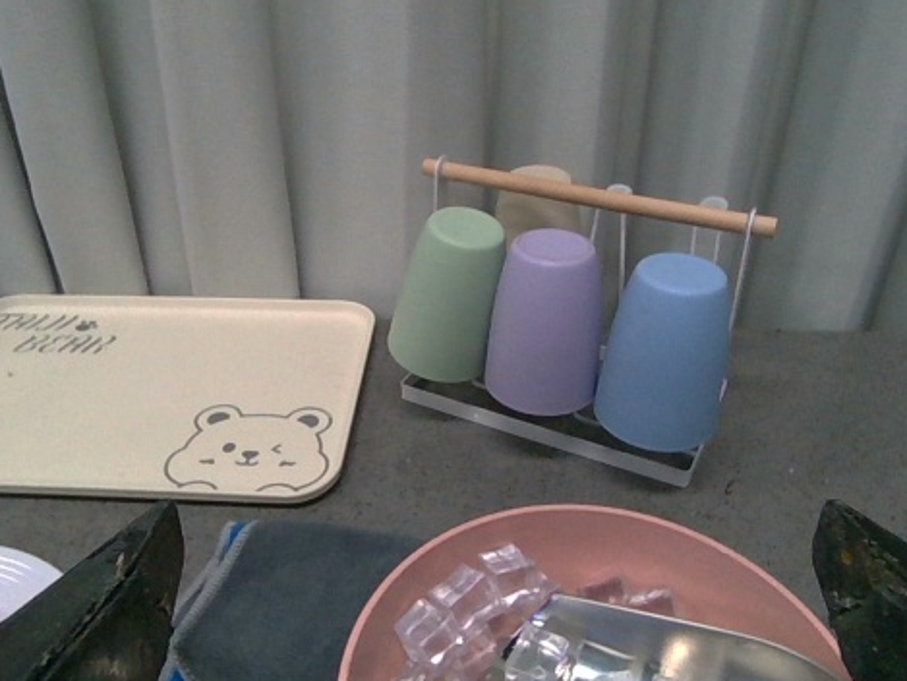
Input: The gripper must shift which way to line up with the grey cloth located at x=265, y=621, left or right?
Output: Left
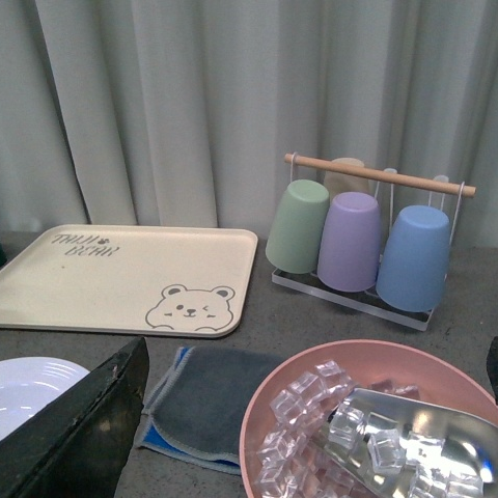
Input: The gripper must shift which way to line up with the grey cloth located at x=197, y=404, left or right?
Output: Left
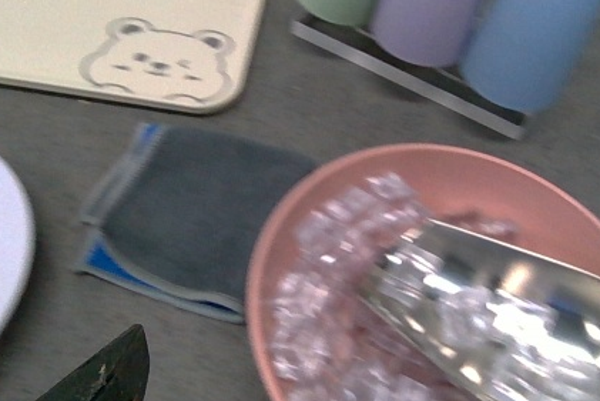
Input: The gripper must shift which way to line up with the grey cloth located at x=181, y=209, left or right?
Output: Left
